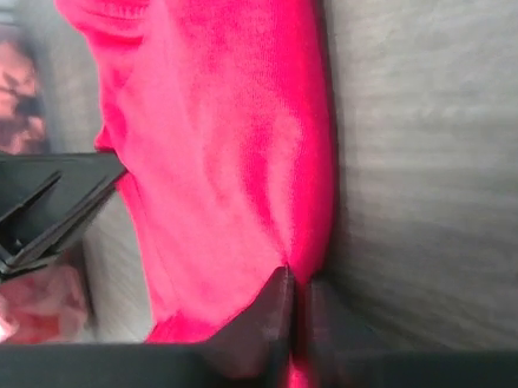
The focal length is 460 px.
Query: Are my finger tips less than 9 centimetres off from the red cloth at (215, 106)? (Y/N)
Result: Y.
